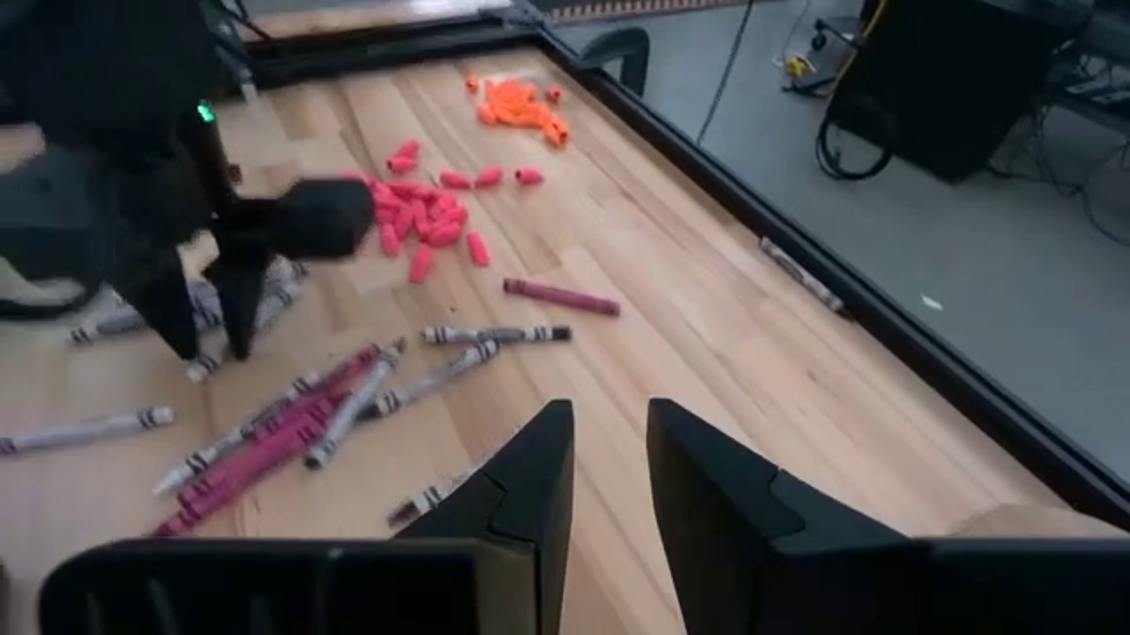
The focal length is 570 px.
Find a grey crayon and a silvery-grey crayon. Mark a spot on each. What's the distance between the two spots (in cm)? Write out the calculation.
Grey crayon: at (205, 457), depth: about 28.0 cm
Silvery-grey crayon: at (343, 420), depth: about 30.0 cm
Difference across the image: about 6.3 cm
Depth difference = 30.0 - 28.0 = 2.0 cm
Straight-line distance = sqrt(difference across the image^2 + depth difference^2) = sqrt(6.3^2 + 2.0^2) = 6.6 cm
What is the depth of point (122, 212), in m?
0.224
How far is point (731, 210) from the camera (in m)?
0.464
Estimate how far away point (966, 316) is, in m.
1.633
